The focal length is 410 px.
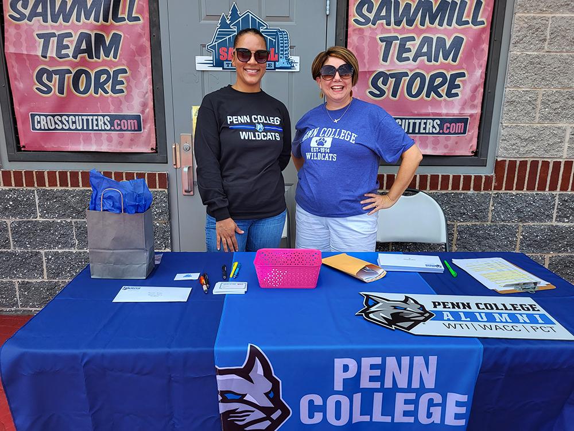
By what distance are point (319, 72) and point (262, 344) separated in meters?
1.45

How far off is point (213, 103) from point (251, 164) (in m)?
0.36

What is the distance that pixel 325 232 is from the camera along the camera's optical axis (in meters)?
2.20

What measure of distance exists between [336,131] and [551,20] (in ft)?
5.78

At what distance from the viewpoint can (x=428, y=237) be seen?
2578 mm

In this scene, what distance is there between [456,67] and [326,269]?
1936 mm

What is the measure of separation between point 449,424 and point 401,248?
1884mm

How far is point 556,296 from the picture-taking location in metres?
1.46

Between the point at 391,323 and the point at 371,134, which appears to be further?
the point at 371,134

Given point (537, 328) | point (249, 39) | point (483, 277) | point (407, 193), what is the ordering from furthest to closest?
point (407, 193), point (249, 39), point (483, 277), point (537, 328)

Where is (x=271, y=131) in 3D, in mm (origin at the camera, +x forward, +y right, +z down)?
(2111, -81, -433)

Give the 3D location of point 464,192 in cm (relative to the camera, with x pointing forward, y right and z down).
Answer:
(291, 125, -16)

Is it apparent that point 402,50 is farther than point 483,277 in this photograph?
Yes

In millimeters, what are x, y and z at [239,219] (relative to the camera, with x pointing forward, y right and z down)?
(2145, -248, 20)

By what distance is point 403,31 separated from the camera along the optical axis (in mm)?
2742

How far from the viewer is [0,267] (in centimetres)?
305

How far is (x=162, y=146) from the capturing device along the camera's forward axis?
2.94 meters

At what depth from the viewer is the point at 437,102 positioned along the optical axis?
2854 mm

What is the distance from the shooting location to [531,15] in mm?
2654

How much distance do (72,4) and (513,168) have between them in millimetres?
3179

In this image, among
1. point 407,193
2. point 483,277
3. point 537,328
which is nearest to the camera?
point 537,328

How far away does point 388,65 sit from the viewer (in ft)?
9.18
